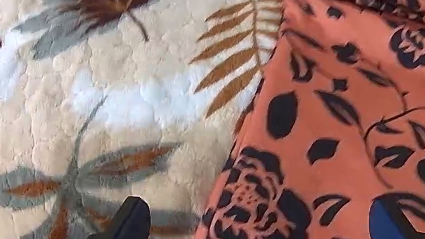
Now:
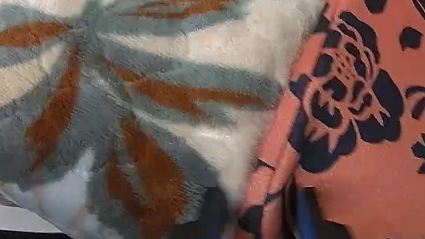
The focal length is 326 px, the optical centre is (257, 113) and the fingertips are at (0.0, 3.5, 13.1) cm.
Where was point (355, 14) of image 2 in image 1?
[256, 146]
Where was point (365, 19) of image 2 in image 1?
[267, 147]
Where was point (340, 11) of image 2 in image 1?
[242, 148]
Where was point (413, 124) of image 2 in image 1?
[321, 230]
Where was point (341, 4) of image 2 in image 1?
[244, 140]
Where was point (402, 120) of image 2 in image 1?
[309, 229]
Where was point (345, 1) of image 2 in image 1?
[248, 137]
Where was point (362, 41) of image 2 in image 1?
[263, 168]
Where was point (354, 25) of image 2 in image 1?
[255, 156]
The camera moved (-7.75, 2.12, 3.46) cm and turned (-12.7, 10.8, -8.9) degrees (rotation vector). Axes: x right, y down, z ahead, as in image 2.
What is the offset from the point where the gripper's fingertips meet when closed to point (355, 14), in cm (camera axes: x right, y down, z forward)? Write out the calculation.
In image 1: (256, 146)
Lens distortion: large, but it mostly cancels out here
Without the rotation = (256, 146) rotated by (12.7, -10.8, 8.9) degrees = (194, 68)
Disparity in x = 194 − 355 = -161 px
Pixels from centre = 194 − 257 = -63 px
Depth = (focal length × move right − pixels from centre × move ahead) / disparity = (326 × (-7.75) − (-63) × 3.46) / (-161) = (-2526.5 − (-217.98)) / (-161) = -2308.52 / (-161) = 14.3 cm
Right of the camera ≈ 4.6 cm
Down from the camera ≈ -4.6 cm
Offset = (right, down, depth) − fingertips = (4.6, -4.6, 14.3) − (0.0, 3.5, 13.1) = (4.6, -8.1, 1.2) cm
Would closing now pinch that exact spot? no
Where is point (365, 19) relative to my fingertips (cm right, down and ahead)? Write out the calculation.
In image 1: (267, 147)
Lens distortion: large, but it mostly cancels out here
Without the rotation = (267, 147) rotated by (12.7, -10.8, 8.9) degrees = (205, 71)
Disparity in x = 205 − 365 = -160 px
Pixels from centre = 205 − 257 = -52 px
Depth = (focal length × move right − pixels from centre × move ahead) / disparity = (326 × (-7.75) − (-52) × 3.46) / (-160) = (-2526.5 − (-179.92)) / (-160) = -2346.58 / (-160) = 14.7 cm
Right of the camera ≈ 5.2 cm
Down from the camera ≈ -4.5 cm
Offset = (right, down, depth) − fingertips = (5.2, -4.5, 14.7) − (0.0, 3.5, 13.1) = (5.2, -8.0, 1.6) cm
Would closing now pinch that exact spot? no
